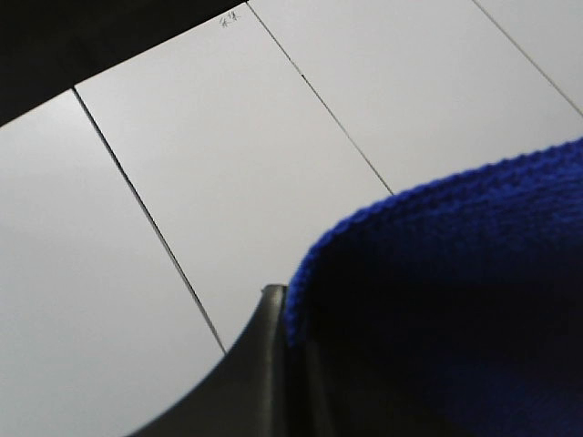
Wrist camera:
> Along the viewing direction, how far away is point <311, 379>? A rough figure will do. Answer in a sentence.
The depth of point <311, 379> is 8 centimeters.
> Tell me: point <340, 382> or point <318, 319>, which is nearer the camera? Answer in a sentence.
Comparing how far point <340, 382> and point <318, 319> are from the camera, the nearer is point <340, 382>.
> Which would the camera see as farther away: point <265, 354> or point <364, 424>? Answer in a sentence.
In terms of distance to the camera, between point <265, 354> and point <364, 424> the larger belongs to point <265, 354>.
> Depth estimate for point <323, 363>, please. A rough figure will do. Answer in a sentence.
The estimated depth of point <323, 363> from the camera is 8 centimeters.
> depth of point <282, 420>
A rough figure will do. Answer in a sentence.
The distance from the camera to point <282, 420> comes out to 6 centimeters.
